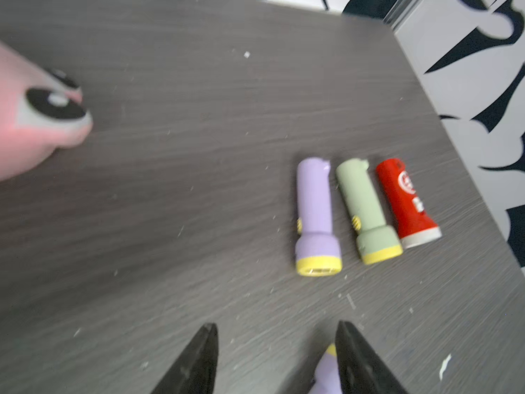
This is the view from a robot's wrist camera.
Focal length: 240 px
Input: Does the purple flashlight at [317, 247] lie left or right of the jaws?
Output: right
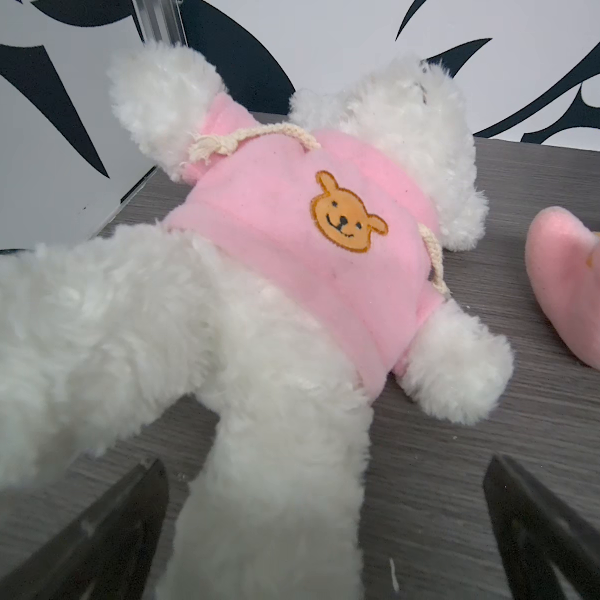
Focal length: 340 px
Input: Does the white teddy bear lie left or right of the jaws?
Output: left
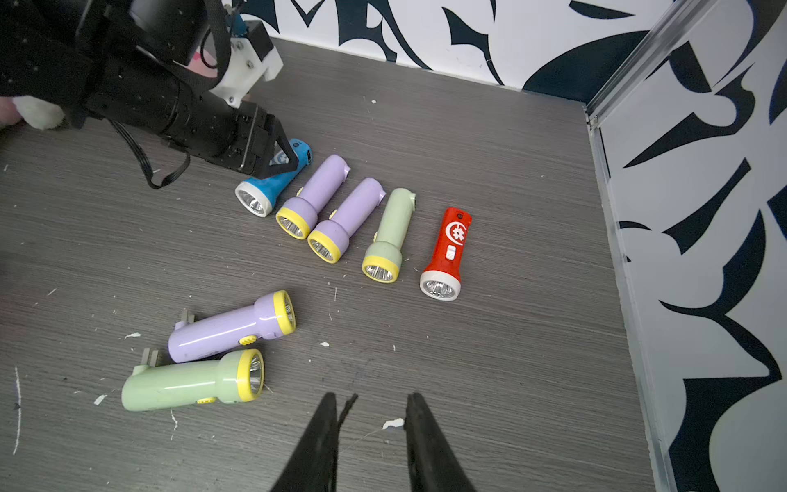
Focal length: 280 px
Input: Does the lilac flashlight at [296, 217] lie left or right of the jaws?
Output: left
